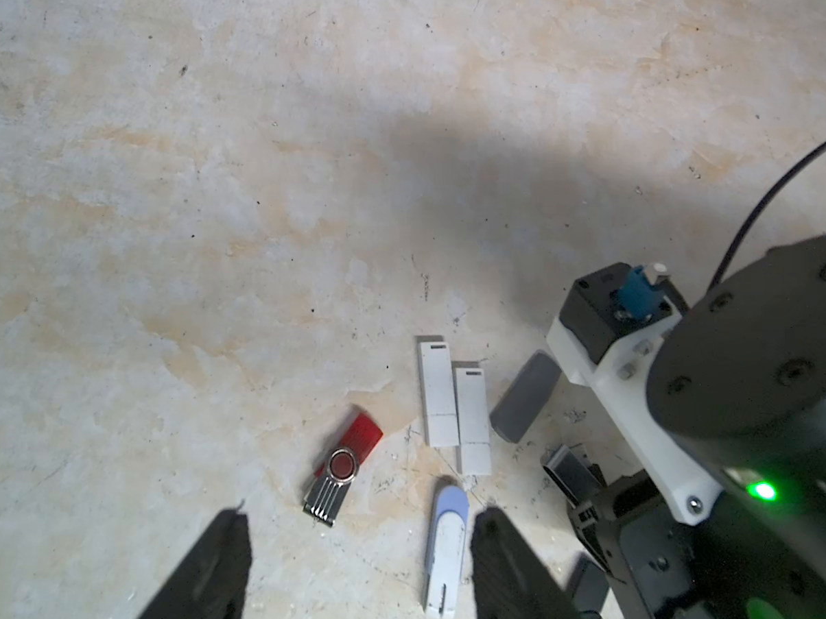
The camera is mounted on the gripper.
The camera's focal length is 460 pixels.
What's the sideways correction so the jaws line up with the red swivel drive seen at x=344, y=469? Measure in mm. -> Left by 13 mm.
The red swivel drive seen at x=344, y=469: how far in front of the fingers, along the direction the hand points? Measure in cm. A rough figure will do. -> 11 cm.
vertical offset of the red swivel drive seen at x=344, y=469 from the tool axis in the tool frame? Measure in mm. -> Down by 110 mm.
